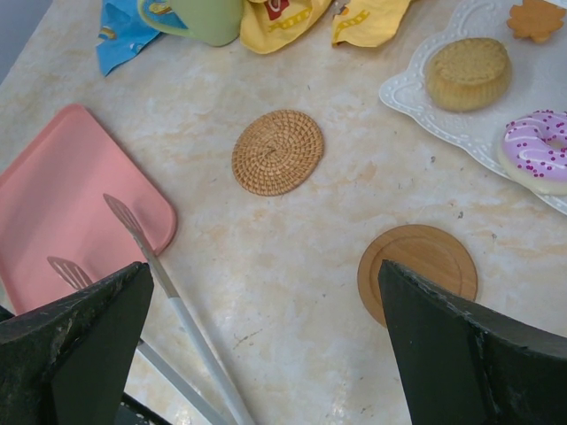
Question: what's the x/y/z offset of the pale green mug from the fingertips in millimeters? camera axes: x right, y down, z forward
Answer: (-76, -265, 321)

